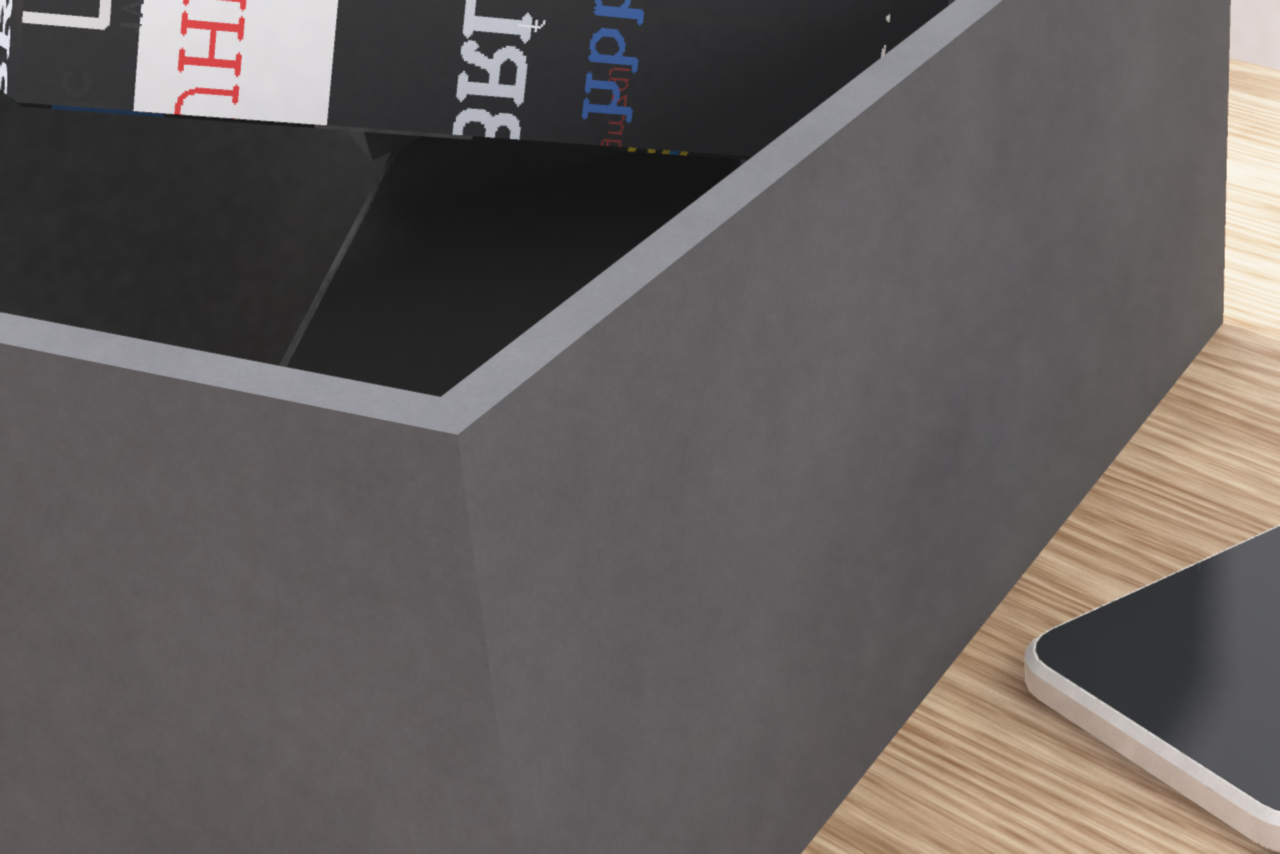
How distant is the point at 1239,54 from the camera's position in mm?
1106

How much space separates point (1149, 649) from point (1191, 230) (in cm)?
13.5

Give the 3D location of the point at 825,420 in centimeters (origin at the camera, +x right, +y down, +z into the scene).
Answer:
(3.0, -0.1, 40.3)

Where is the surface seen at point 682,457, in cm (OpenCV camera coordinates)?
(0.6, 0.4, 36.2)

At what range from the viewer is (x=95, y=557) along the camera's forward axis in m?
0.356

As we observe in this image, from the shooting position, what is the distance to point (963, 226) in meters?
0.440

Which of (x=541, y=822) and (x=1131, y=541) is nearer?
(x=541, y=822)

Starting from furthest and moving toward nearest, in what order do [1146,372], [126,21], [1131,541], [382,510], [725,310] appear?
[1146,372]
[1131,541]
[126,21]
[725,310]
[382,510]

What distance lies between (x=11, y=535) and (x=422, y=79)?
13.0 centimetres

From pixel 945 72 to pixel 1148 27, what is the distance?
103mm

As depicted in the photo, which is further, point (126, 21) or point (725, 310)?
point (126, 21)

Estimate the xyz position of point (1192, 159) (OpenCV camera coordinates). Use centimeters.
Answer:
(12.1, -5.9, 54.7)

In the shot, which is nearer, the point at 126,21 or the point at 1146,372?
the point at 126,21

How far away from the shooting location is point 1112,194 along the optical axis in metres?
0.505

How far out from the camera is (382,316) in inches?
18.63

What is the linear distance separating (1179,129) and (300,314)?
0.685 ft

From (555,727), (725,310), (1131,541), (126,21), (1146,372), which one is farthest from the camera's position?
(1146,372)

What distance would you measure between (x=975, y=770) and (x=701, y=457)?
0.105 m

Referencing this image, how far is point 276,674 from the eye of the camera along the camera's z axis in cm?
34.7

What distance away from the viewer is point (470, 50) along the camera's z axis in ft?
1.492

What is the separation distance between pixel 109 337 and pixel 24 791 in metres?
0.087

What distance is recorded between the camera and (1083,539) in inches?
19.94

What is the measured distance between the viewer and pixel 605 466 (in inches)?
13.49
